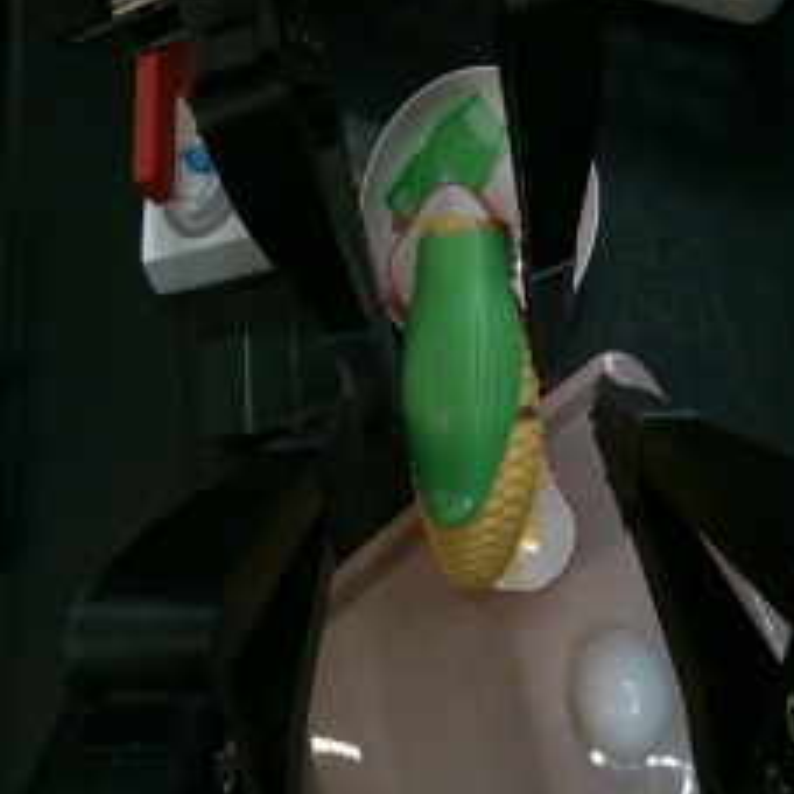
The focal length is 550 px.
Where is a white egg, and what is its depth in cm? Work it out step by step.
Pixel: (620, 690)
Opposite edges: (574, 709), (666, 686)
Apparent span = √((666 - 574)² + (709 - 686)²) = 95 px
True span ≈ 3.6 cm
Distance from the camera = focal length · true span / apparent span = 550 · 3.6 / 95 = 20.8 cm
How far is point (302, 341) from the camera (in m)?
0.248
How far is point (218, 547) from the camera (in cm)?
8.2
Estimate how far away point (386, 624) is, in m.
0.251
